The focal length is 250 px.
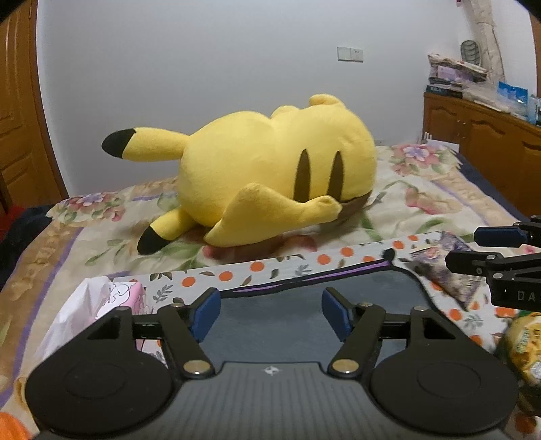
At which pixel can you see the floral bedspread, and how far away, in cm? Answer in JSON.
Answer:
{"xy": [422, 189], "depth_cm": 58.9}

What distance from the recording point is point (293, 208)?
1.232 ft

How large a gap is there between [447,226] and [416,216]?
7.8 centimetres

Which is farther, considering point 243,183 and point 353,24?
point 353,24

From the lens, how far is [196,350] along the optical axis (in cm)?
6.7

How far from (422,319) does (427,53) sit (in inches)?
78.00

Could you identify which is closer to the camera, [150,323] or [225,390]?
[225,390]

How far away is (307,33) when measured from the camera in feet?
3.600

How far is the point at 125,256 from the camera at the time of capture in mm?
456

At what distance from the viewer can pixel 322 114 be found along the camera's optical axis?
0.423 metres

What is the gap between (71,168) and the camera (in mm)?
1270

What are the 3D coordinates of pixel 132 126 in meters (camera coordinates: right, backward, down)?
(-0.845, -1.241, -0.648)

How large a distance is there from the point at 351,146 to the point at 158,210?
1.585 ft

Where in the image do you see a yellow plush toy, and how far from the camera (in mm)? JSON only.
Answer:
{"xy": [270, 169], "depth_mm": 406}

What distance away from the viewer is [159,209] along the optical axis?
60.5 centimetres

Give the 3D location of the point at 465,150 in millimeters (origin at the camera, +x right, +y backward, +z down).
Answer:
(1169, -1129, -508)

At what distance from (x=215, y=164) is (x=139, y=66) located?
4.154 ft

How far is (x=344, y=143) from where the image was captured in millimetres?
408

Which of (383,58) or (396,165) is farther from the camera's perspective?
(383,58)
